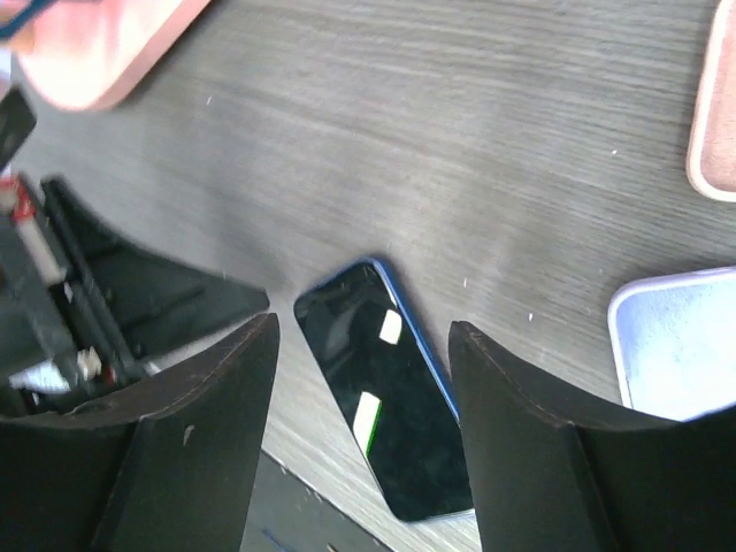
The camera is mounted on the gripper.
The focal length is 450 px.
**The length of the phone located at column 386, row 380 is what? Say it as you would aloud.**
Fourteen centimetres

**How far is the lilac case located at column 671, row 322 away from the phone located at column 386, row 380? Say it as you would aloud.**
Fourteen centimetres

